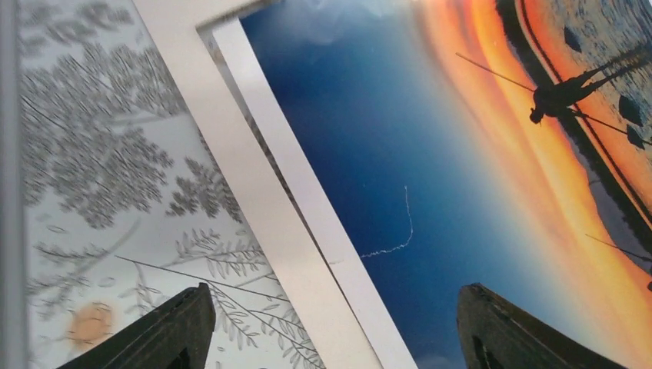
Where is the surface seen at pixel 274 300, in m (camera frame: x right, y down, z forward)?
(-0.028, 0.062, 0.174)

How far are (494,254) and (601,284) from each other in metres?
0.07

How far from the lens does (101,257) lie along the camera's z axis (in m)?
0.17

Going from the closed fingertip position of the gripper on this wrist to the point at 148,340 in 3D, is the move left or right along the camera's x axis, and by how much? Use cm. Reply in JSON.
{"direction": "left", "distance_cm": 3.7}

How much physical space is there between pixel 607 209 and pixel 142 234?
267mm

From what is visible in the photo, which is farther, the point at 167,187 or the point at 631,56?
the point at 631,56

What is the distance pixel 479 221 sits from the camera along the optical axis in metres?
0.19

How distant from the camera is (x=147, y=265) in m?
0.17

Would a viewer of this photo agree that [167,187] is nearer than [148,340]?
No

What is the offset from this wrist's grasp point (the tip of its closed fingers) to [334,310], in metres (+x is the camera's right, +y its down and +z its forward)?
(0.002, 0.032, 0.079)

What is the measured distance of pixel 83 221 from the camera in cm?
17.3

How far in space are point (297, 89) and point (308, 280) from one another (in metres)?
0.11

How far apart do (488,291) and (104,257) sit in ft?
0.59

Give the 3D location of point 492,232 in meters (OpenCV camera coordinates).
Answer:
(0.094, 0.028, 0.189)

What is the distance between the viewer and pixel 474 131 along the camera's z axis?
202 mm

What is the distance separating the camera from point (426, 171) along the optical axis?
193 mm

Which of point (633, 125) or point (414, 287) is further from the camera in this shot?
point (633, 125)

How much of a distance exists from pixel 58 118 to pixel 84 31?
5.5cm

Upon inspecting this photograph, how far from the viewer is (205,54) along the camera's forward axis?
0.650 ft

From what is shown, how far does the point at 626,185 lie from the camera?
0.662 ft

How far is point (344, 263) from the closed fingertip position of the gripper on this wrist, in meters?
0.09

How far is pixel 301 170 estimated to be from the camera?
0.19 m

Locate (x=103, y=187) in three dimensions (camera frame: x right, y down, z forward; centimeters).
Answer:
(-12.1, 0.2, 17.8)

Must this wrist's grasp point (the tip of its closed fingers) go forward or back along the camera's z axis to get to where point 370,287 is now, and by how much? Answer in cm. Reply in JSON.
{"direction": "forward", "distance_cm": 8.5}

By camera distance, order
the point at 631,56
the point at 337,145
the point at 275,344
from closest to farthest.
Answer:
the point at 275,344, the point at 337,145, the point at 631,56

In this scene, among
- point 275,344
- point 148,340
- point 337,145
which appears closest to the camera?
point 148,340

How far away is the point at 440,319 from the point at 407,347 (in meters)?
0.02
